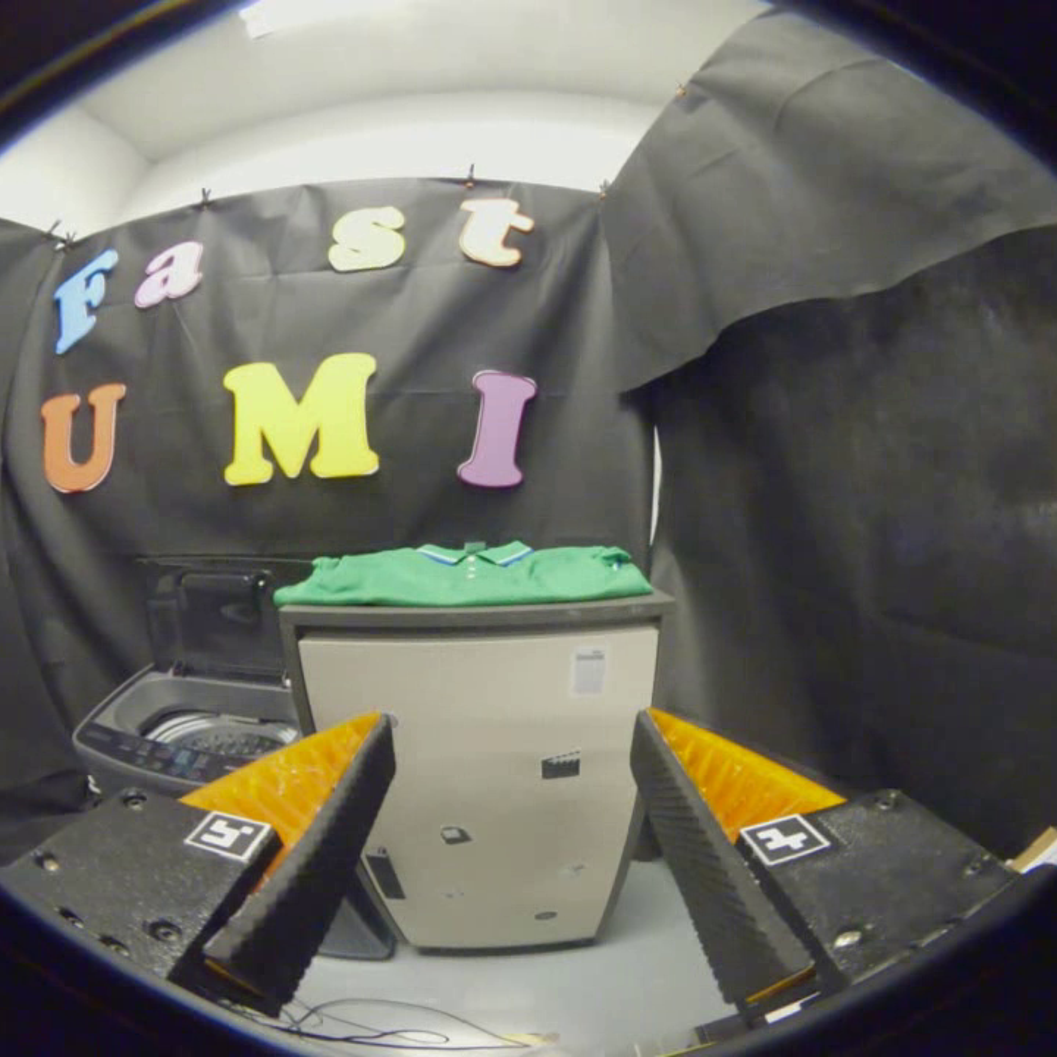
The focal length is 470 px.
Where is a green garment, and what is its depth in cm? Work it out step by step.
Location: (507, 574)
Edges: (304, 580), (638, 569)
Apparent size = sqrt((638 - 304)**2 + (580 - 569)**2) = 334 px
Actual size ~ 36.7 cm
Depth = focal length * actual size / apparent size = 470 * 36.7 / 334 = 51.6 cm
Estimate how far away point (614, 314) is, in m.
1.02
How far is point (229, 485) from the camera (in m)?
0.92
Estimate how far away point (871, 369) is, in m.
0.44
